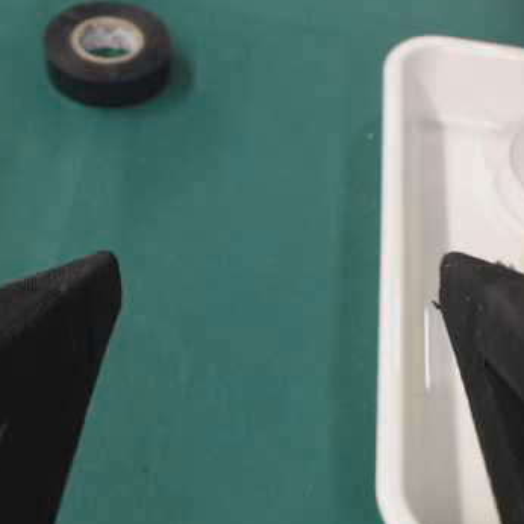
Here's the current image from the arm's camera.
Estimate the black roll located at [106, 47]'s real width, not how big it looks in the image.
about 0.063 m

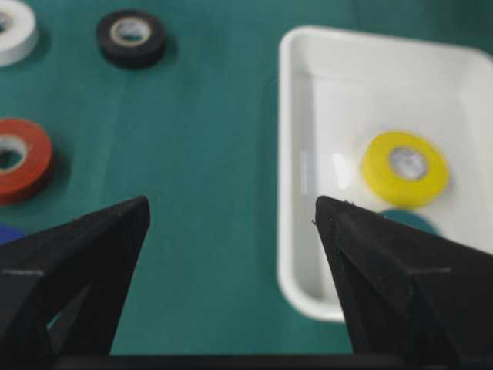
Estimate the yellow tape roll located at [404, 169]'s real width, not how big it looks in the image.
about 0.072 m

